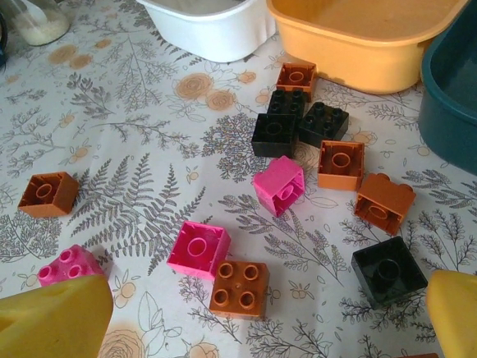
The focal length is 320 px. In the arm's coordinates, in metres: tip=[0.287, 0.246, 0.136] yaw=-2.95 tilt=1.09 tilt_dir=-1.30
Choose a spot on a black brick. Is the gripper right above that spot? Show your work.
Black brick: pixel (388, 272)
Spot straight below the gripper: (298, 348)
Offset right in the picture ~ 0.058 m
Offset up in the picture ~ 0.035 m
Picture right, in the arm's axes = (cos(yaw), sin(yaw)) = (cos(-2.95), sin(-2.95)) = (-0.982, -0.190)
Picture up, in the arm's axes = (-sin(yaw), cos(yaw)) = (0.190, -0.982)
Move = offset right * picture right + offset up * picture up = 0.058 * (-0.982, -0.190) + 0.035 * (0.190, -0.982) = (-0.050, -0.045) m
New position = tip + move = (0.287, 0.246) + (-0.050, -0.045) = (0.237, 0.201) m
Length of the move = sqrt((-0.050)**2 + (-0.045)**2) = 0.067 m
Lined up (within 0.02 m)? 0.067 >= 0.02, so no
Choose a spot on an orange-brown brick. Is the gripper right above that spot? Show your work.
Orange-brown brick: pixel (239, 286)
Spot straight below the gripper: (298, 348)
Offset right in the picture ~ -0.032 m
Offset up in the picture ~ 0.032 m
Picture right, in the arm's axes = (cos(yaw), sin(yaw)) = (cos(-2.95), sin(-2.95)) = (-0.982, -0.190)
Picture up, in the arm's axes = (-sin(yaw), cos(yaw)) = (0.190, -0.982)
Move = offset right * picture right + offset up * picture up = -0.032 * (-0.982, -0.190) + 0.032 * (0.190, -0.982) = (0.038, -0.025) m
New position = tip + move = (0.287, 0.246) + (0.038, -0.025) = (0.325, 0.221) m
Length of the move = sqrt(0.038**2 + (-0.025)**2) = 0.045 m
Lined up (within 0.02 m)? 0.045 >= 0.02, so no
